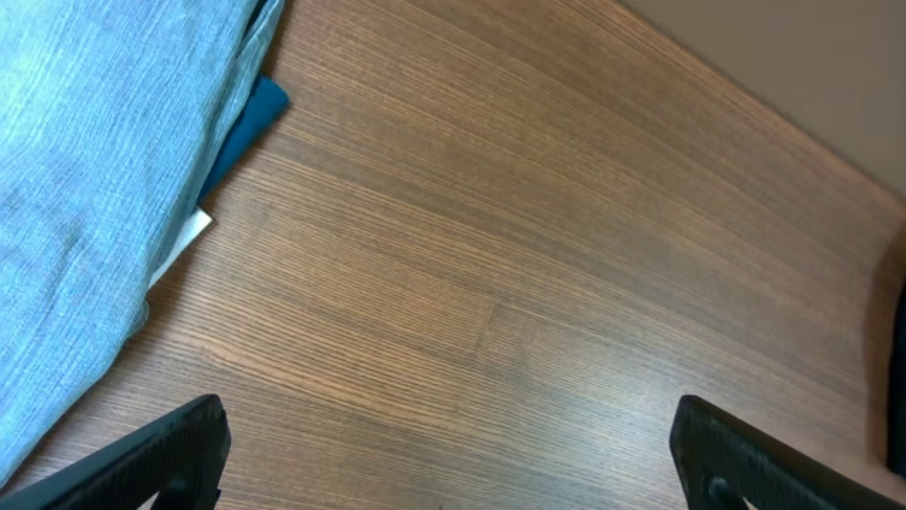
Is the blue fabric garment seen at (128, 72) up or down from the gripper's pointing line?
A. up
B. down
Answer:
A
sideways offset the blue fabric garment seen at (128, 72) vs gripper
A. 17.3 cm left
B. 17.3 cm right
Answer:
A
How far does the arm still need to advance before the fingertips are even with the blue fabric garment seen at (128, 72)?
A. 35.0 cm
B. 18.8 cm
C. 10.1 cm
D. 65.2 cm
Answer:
B
